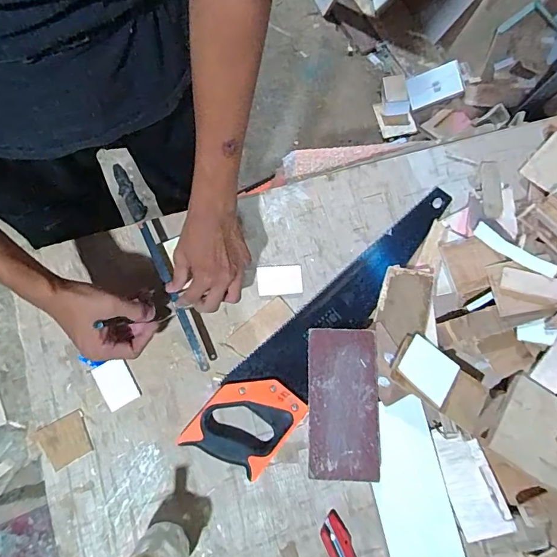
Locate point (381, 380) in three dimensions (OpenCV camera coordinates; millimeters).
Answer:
(141, 140, 588)

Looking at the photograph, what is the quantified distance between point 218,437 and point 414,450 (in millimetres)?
266

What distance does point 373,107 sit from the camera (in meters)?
1.495

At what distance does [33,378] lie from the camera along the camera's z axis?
0.579 m

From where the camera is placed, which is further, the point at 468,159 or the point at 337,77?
the point at 337,77

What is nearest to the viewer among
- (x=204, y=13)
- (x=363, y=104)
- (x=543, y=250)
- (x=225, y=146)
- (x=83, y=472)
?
(x=204, y=13)

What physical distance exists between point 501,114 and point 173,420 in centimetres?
138.9

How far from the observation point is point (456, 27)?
148.5 cm

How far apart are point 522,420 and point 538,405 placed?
0.031 meters

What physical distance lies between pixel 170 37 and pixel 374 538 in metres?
0.650

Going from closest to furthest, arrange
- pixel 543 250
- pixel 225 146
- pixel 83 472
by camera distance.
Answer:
pixel 225 146 < pixel 83 472 < pixel 543 250

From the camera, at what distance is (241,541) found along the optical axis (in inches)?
21.97

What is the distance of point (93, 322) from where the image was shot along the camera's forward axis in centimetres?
47.8

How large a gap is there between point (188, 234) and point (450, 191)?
0.421 metres

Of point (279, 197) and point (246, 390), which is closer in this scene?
point (246, 390)

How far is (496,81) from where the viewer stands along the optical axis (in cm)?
139.9

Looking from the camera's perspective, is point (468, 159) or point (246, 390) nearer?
point (246, 390)

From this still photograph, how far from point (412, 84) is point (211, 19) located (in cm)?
130.5

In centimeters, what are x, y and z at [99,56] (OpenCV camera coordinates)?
(-15.8, -19.6, 37.7)

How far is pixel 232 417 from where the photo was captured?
58.7cm

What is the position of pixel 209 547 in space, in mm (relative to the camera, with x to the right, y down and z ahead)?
(-90, 350, 554)

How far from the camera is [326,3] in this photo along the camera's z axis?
1.520 m

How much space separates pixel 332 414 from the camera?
562 mm
